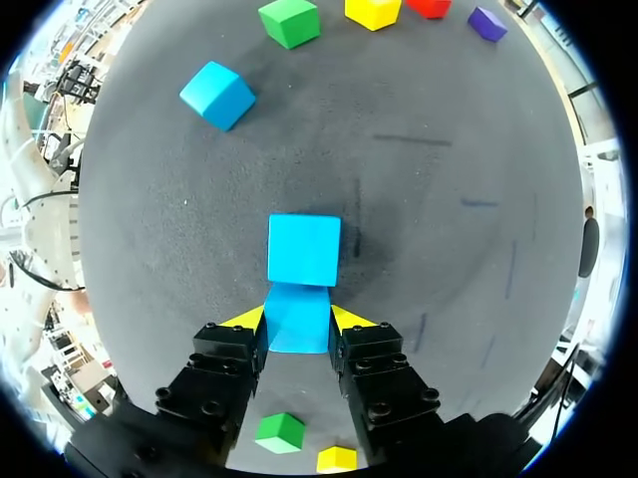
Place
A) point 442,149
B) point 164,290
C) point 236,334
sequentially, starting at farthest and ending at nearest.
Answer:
point 164,290
point 442,149
point 236,334

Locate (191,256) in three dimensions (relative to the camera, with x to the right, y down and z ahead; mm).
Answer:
(-77, 16, 128)

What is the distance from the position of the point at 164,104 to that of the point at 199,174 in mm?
85

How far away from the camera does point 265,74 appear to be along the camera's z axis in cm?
11.1

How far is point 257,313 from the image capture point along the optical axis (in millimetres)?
93

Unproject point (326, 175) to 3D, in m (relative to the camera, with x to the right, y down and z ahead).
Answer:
(0.011, -0.031, 0.113)

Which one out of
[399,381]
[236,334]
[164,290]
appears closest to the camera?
[399,381]

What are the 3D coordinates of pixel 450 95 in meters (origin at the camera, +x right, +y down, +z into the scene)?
(0.099, -0.095, 0.096)

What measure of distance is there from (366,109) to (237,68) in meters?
0.10

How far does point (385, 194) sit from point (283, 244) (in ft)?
0.20

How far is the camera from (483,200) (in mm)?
100

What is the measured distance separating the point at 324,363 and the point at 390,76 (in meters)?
0.20

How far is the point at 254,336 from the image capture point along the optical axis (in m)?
0.08

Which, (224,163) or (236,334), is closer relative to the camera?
(236,334)

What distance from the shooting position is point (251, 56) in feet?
0.36

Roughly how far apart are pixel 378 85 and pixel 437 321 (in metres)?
0.16

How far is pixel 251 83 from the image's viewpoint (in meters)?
0.11

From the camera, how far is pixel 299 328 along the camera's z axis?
0.291 feet

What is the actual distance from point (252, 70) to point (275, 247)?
124mm

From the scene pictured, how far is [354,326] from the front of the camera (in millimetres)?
79

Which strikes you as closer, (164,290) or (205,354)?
(205,354)

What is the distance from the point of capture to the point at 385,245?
112 millimetres
